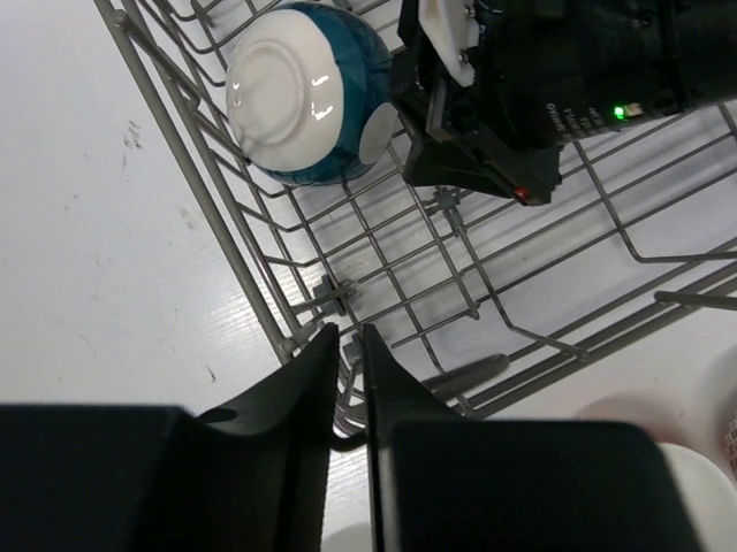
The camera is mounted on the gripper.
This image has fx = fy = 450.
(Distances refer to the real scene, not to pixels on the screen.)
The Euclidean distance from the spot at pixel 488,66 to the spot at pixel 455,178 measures 9.3cm.
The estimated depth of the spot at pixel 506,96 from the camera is 17.5cm.
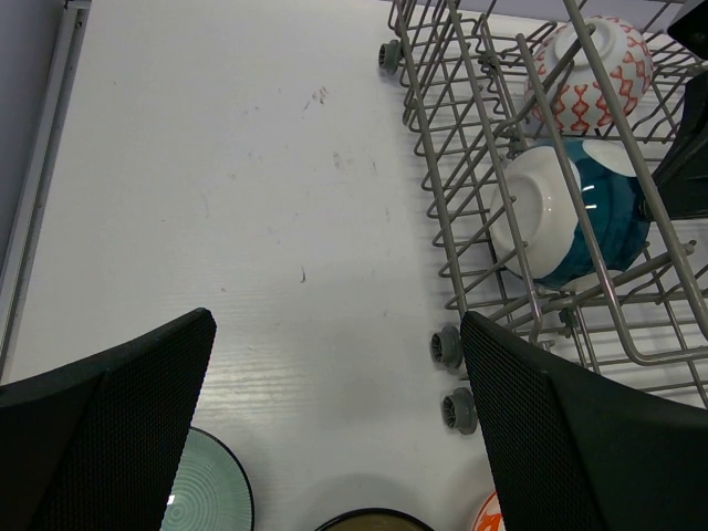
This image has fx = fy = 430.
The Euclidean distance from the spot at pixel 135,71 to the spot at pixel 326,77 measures 20.3cm.
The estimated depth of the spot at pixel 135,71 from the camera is 44.9cm.
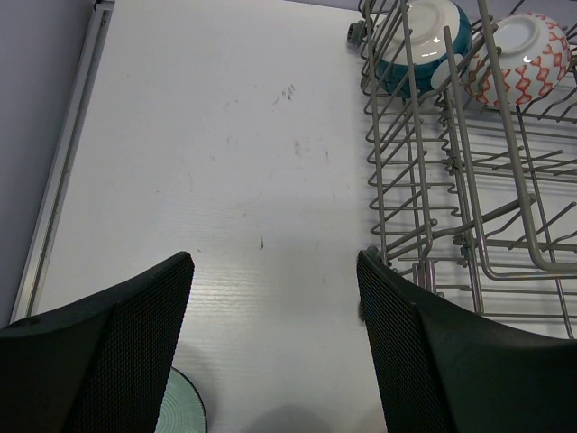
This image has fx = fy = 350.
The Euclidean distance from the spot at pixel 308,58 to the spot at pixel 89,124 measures 30.4cm.
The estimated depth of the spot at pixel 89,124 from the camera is 42.5cm.
